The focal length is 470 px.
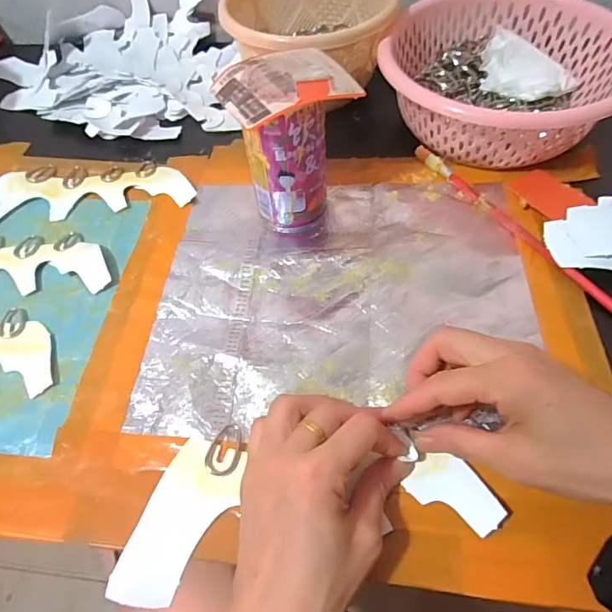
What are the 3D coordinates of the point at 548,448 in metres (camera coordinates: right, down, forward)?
(0.119, 0.070, 0.239)

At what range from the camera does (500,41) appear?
478 millimetres

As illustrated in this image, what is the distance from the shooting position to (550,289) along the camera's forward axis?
14.42 inches

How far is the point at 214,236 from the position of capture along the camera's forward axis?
0.409 metres

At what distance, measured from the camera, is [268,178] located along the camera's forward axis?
1.210 ft

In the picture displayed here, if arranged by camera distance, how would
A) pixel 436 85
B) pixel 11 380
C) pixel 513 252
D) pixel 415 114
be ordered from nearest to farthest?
pixel 11 380, pixel 513 252, pixel 415 114, pixel 436 85

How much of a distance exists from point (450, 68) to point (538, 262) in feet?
0.822

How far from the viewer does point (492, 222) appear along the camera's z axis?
0.409 metres

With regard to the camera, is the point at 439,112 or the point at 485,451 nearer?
the point at 485,451

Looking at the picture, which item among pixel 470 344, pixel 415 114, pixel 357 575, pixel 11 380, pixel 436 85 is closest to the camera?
pixel 357 575

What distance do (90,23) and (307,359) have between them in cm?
55.8

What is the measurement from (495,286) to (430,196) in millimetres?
105

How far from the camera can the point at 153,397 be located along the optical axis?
32.7cm

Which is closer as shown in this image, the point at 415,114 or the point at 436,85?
the point at 415,114

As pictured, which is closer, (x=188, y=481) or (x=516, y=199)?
(x=188, y=481)

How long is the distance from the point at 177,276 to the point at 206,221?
0.066m

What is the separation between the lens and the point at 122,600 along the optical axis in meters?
0.273

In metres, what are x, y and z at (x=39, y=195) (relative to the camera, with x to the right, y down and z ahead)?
(-0.254, -0.105, 0.441)

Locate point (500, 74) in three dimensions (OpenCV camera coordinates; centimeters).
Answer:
(19.6, -23.3, 47.1)

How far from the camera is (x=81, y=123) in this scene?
483 millimetres

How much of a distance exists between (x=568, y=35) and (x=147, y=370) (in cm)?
51.0

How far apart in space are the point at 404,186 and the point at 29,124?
16.61 inches

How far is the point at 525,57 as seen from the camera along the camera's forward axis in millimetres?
464
